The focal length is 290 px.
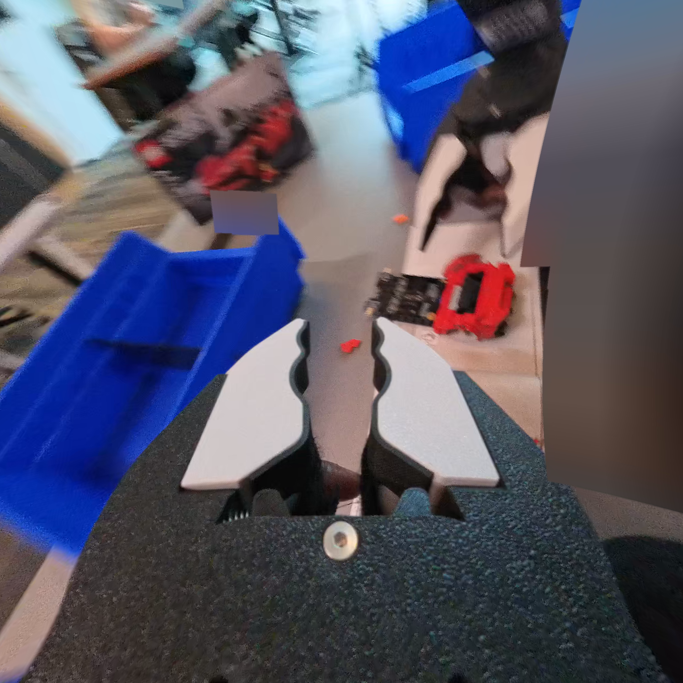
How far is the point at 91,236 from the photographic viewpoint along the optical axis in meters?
2.524

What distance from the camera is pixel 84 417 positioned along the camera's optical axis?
1.009 ft

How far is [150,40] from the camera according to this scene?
1795mm

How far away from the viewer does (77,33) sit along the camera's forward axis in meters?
2.129

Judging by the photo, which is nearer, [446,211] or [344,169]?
[446,211]

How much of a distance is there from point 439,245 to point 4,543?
56.5 centimetres

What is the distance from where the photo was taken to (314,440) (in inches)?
10.04

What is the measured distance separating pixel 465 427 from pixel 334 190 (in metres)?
0.458

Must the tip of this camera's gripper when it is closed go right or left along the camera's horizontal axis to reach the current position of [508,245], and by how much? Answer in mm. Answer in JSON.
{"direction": "right", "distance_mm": 117}

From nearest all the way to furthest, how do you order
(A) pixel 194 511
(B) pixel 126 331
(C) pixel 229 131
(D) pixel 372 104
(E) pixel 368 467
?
(A) pixel 194 511
(E) pixel 368 467
(B) pixel 126 331
(C) pixel 229 131
(D) pixel 372 104

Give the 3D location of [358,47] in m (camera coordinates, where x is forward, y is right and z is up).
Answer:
(2.563, 0.154, 2.630)

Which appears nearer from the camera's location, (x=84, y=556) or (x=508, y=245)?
(x=84, y=556)

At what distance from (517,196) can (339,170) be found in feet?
1.156

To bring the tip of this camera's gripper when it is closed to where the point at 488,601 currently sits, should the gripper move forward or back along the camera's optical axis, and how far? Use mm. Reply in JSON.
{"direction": "back", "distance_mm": 101}

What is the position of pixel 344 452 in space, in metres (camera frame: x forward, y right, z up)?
(0.242, 0.003, -0.094)

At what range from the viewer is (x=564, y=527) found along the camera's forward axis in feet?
0.179

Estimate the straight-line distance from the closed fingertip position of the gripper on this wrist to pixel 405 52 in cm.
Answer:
53.8

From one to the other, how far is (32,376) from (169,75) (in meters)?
2.446

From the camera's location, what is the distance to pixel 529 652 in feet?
0.126

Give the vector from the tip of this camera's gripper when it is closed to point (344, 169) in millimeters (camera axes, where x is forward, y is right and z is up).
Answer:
(327, 5, 275)

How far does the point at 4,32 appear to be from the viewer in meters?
2.934

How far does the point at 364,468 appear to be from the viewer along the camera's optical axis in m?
0.228

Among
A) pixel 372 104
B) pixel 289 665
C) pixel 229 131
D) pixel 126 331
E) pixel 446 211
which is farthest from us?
pixel 372 104

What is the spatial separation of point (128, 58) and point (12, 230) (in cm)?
231.3

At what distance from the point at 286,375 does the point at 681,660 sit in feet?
0.724

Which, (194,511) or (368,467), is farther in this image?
(368,467)

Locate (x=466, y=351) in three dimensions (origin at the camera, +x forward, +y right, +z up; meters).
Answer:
(0.251, 0.109, -0.009)
